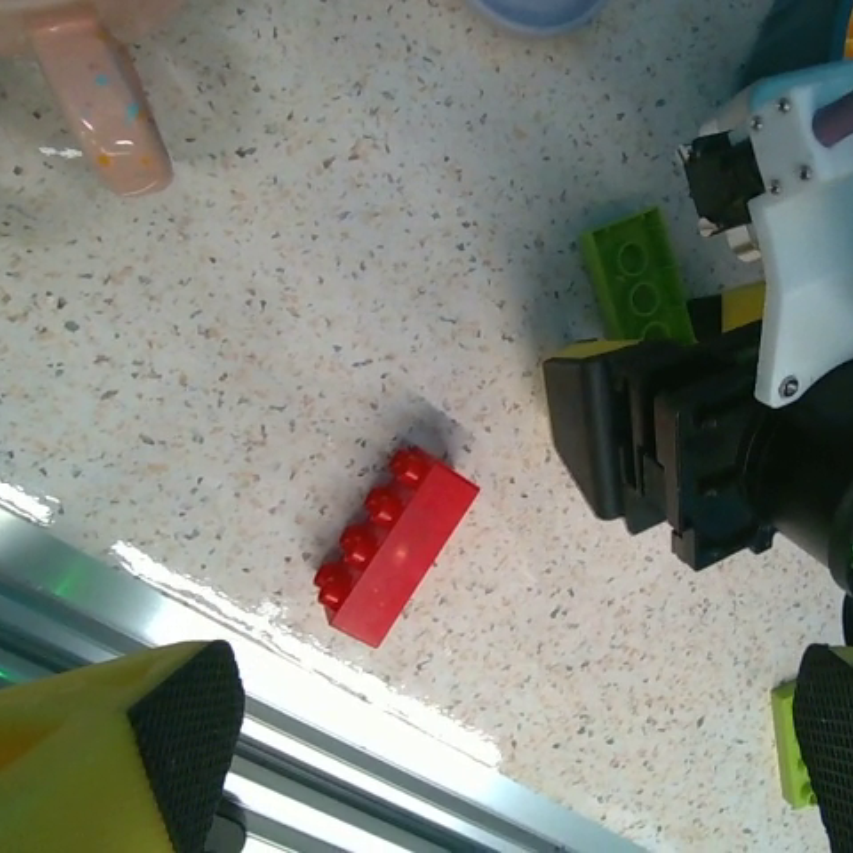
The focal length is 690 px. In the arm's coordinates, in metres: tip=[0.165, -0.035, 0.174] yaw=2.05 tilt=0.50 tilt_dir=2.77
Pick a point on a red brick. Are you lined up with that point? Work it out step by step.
Red brick: pixel (393, 548)
Spot straight below the gripper: (342, 458)
Error right in the picture ≈ 0.011 m
Error up in the picture ≈ -0.025 m
Picture right, in the arm's axes = (cos(yaw), sin(yaw)) = (cos(2.05), sin(2.05)) = (-0.461, 0.887)
Picture up, in the arm's axes = (-sin(yaw), cos(yaw)) = (-0.887, -0.461)
Move = error right × picture right + error up × picture up = 0.011 × (-0.461, 0.887) + (-0.025) × (-0.887, -0.461) = (0.017, 0.021) m
Goal = tip + move = (0.165, -0.035) + (0.017, 0.021) = (0.182, -0.014) m
Length of the move = √(0.017² + 0.021²) = 0.027 m
Lined up (within 0.02 m)? 0.027 ≥ 0.02, so no
